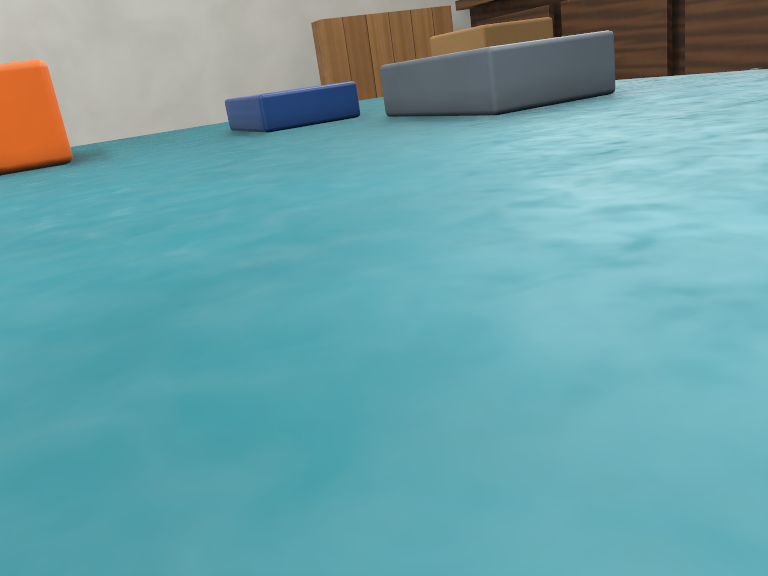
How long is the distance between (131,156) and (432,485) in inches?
45.42

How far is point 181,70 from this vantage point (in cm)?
328.1

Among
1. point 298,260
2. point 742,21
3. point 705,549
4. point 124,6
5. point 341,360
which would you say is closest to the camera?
point 705,549

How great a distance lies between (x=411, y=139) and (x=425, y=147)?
10.1 cm

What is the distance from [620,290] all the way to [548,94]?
0.79 m

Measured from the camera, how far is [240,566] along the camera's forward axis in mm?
114

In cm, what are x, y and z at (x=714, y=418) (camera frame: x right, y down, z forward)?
(6.8, 2.7, 13.7)

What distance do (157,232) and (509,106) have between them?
62.0 centimetres

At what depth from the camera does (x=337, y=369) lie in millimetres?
186

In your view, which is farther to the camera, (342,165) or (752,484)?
(342,165)

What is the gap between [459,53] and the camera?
3.125 feet

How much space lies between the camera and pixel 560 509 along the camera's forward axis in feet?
0.38

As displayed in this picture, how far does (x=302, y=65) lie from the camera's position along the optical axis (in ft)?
11.58

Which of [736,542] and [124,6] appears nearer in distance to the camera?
[736,542]

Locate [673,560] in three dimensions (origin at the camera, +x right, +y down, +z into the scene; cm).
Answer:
(4.4, 4.1, 10.2)

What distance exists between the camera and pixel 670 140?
493 millimetres

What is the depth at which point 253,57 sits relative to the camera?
3414mm

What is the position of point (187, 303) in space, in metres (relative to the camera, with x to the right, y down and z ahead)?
(-0.079, 0.006, 0.267)

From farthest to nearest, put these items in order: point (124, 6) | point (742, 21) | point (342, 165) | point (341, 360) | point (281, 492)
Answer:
point (124, 6) > point (742, 21) > point (342, 165) > point (341, 360) > point (281, 492)

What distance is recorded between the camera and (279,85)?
3502 mm

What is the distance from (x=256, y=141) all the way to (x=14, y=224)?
571mm

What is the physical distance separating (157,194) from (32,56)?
114.97 inches

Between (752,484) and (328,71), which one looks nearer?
(752,484)
